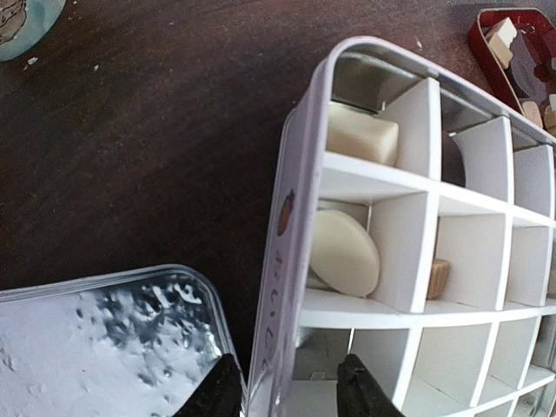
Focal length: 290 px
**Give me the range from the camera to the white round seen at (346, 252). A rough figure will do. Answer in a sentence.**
It's roughly 11 centimetres from the lens.

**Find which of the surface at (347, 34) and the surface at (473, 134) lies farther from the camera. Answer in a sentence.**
I'd go with the surface at (347, 34).

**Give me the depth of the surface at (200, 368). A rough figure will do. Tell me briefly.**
Around 13 centimetres.

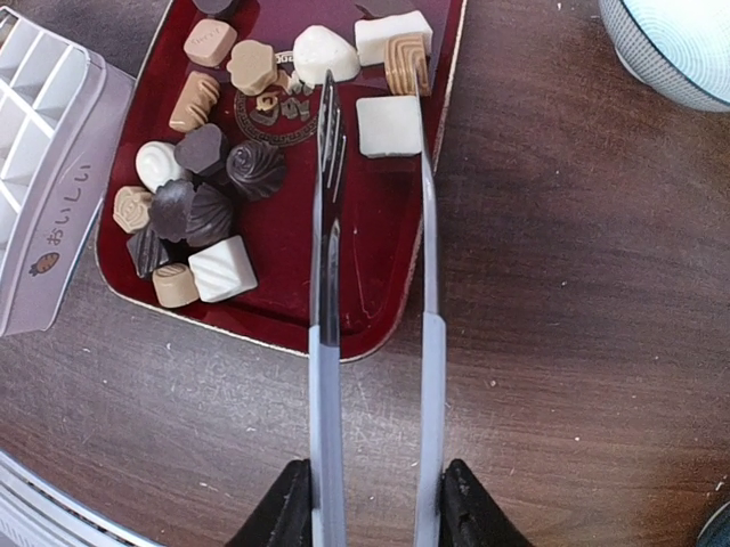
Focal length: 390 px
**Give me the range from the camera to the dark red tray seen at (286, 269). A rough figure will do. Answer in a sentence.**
It's roughly 18 centimetres from the lens.

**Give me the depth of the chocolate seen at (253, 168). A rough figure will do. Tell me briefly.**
Around 17 centimetres.

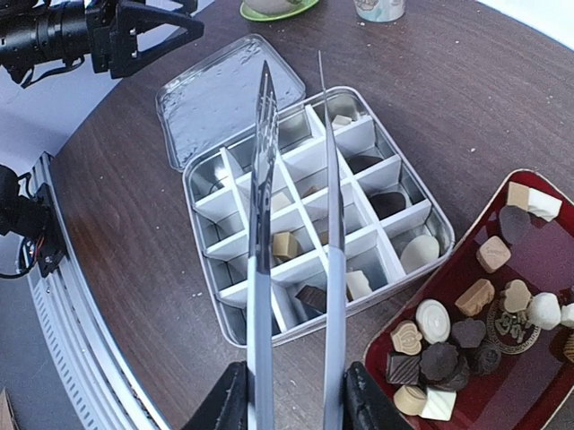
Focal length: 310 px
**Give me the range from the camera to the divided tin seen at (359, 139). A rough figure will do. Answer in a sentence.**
It's roughly 27 centimetres from the lens.

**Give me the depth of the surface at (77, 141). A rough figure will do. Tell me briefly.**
Around 47 centimetres.

